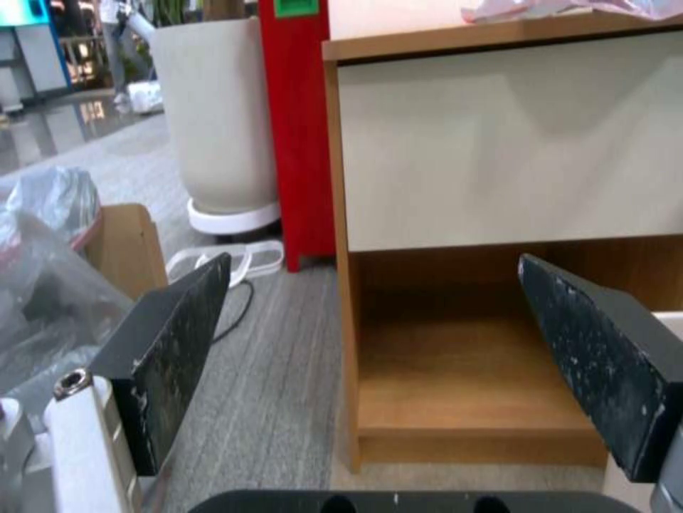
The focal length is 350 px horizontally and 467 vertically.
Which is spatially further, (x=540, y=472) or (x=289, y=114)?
(x=289, y=114)

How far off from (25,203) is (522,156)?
787 mm

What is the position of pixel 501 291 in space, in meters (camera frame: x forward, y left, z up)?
(0.691, -0.316, -0.050)

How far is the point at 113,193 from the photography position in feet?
5.495

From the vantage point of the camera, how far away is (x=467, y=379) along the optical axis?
528mm

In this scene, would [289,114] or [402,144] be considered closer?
[402,144]

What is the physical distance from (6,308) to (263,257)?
1.957 feet

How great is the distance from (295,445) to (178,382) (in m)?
0.510

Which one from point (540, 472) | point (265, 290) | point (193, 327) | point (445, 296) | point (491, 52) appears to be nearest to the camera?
point (193, 327)

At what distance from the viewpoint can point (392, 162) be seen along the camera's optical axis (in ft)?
1.141

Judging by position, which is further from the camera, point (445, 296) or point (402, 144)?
point (445, 296)

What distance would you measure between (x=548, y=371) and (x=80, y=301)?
75.1 centimetres

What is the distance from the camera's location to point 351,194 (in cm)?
36.3

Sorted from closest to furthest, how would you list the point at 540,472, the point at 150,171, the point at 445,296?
the point at 540,472 < the point at 445,296 < the point at 150,171

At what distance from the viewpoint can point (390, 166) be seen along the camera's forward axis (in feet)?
1.145

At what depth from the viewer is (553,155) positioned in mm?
335

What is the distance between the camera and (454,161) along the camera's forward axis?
34.3 cm

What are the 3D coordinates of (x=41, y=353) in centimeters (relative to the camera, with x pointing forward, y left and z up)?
(56.0, 49.1, -11.8)

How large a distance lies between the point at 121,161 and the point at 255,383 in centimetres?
201.6

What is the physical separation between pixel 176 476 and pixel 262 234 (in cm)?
65.4

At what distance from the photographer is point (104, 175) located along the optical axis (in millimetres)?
1947

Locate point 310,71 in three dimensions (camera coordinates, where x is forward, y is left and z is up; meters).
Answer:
(0.796, 0.074, 0.319)

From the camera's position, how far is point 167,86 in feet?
3.009
